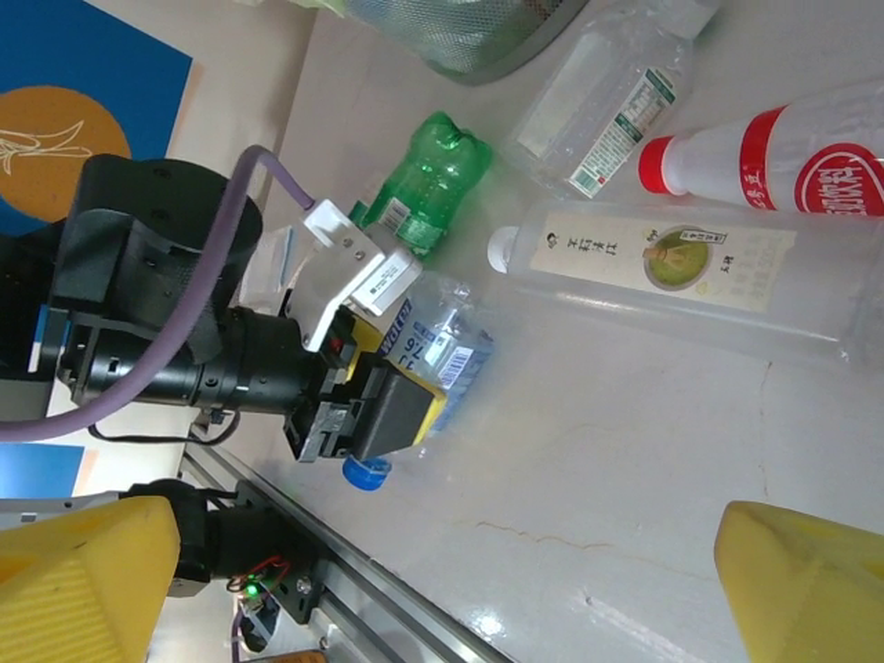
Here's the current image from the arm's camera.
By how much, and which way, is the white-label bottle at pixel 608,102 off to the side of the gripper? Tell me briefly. 8.9 cm to the right, more or less.
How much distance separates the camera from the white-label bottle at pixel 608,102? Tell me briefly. That's 29.5 cm.
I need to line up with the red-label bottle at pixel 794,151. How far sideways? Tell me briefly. Should be 14.1 cm to the right.
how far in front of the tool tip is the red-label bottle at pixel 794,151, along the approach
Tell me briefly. Estimated 15.9 cm.
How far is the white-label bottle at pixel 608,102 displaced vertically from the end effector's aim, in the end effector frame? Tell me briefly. 5.1 cm up in the tool frame.
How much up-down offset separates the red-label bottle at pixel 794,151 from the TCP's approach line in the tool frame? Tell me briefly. 4.0 cm up in the tool frame.
